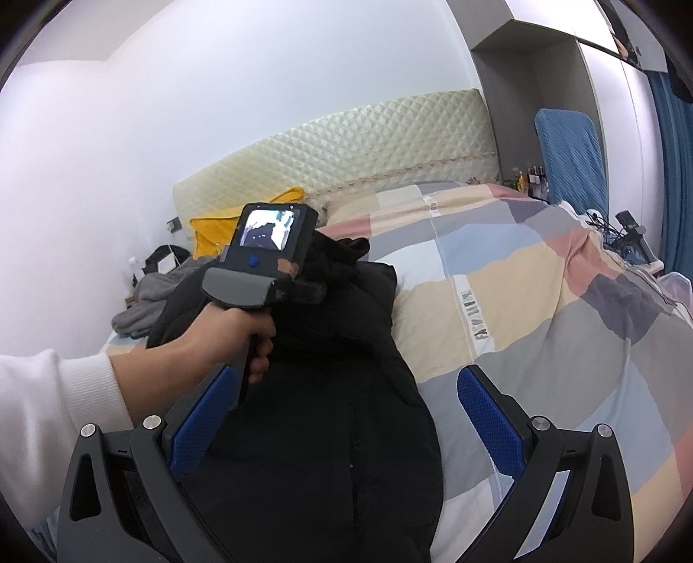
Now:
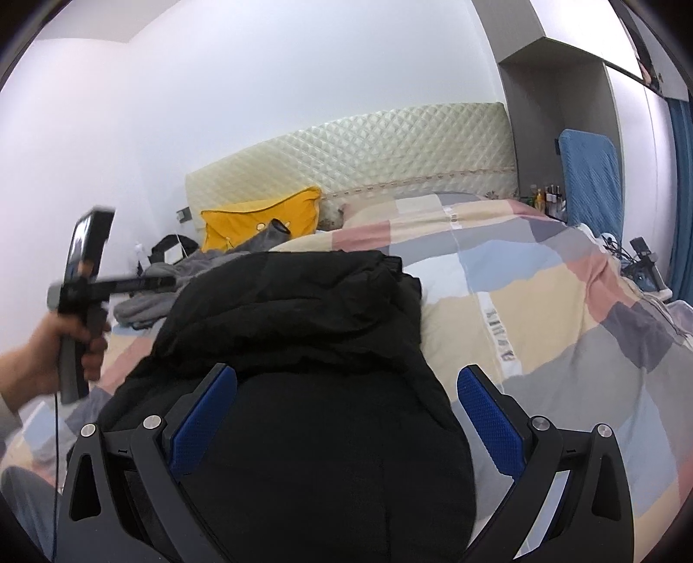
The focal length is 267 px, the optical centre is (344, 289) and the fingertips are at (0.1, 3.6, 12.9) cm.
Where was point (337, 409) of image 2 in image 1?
[311, 392]
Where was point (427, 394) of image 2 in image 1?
[394, 374]
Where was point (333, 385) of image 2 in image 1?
[309, 371]
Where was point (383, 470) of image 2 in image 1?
[351, 448]
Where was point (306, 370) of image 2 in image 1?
[286, 360]
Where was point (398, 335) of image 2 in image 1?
[367, 320]
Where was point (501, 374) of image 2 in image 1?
[473, 352]
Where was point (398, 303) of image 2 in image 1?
[367, 290]
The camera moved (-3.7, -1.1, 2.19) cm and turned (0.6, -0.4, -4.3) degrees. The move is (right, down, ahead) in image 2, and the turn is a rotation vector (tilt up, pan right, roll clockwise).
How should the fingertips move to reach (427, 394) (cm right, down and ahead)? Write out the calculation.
Match in image 1: (394, 374)
Lens distortion: too large to triangulate
Depth by eye ≈ 25.9 cm
Right of the camera ≈ 8.9 cm
Down from the camera ≈ 11.3 cm
Offset = (right, down, depth) − fingertips = (8.9, 11.3, 25.9) − (0.1, 3.6, 12.9) = (8.8, 7.7, 13.0) cm
Would the fingertips close on that exact spot? no
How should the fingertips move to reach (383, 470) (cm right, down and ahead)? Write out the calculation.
Match in image 1: (351, 448)
Lens distortion: too large to triangulate
Depth by eye ≈ 19.3 cm
Right of the camera ≈ 3.4 cm
Down from the camera ≈ 16.0 cm
Offset = (right, down, depth) − fingertips = (3.4, 16.0, 19.3) − (0.1, 3.6, 12.9) = (3.3, 12.4, 6.4) cm
Would the fingertips close on that exact spot? no
